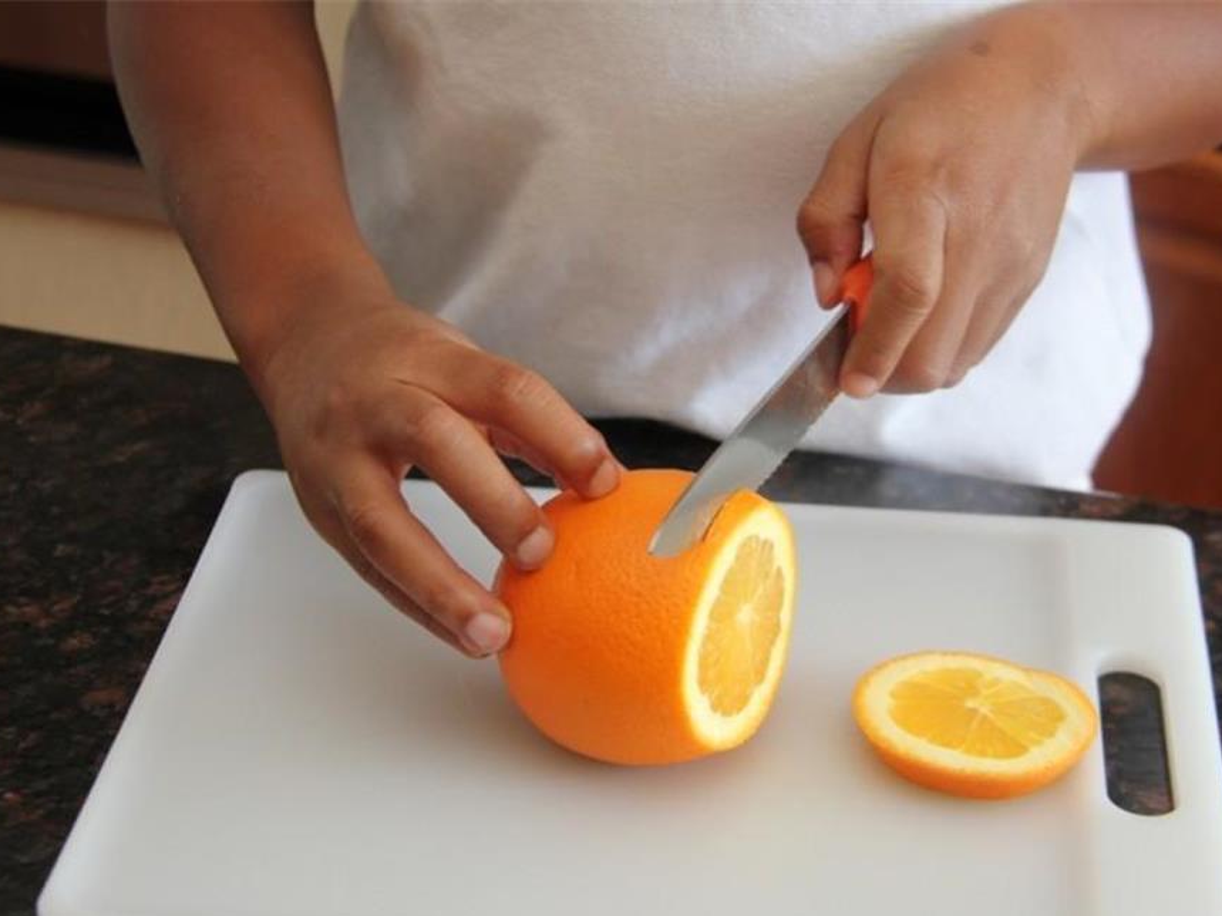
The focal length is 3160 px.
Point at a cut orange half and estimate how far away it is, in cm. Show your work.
Pixel: (650, 625)
Endpoints: (514, 699), (791, 549)
Size in the image = sqrt((791 - 514)^2 + (699 - 549)^2) = 315 px
Physical size: about 8.4 cm
Distance from the camera = focal length * physical size / size in the image = 3160 * 8.4 / 315 = 84.3 cm
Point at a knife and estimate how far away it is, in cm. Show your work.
Pixel: (770, 424)
Endpoints: (666, 555), (872, 266)
Size in the image = sqrt((872 - 666)^2 + (555 - 266)^2) = 355 px
Physical size: about 9.6 cm
Distance from the camera = focal length * physical size / size in the image = 3160 * 9.6 / 355 = 85.5 cm
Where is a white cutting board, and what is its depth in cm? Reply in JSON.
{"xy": [669, 864], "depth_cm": 82.9}
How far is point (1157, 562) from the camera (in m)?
0.954
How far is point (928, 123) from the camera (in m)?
0.873
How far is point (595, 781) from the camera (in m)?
0.860
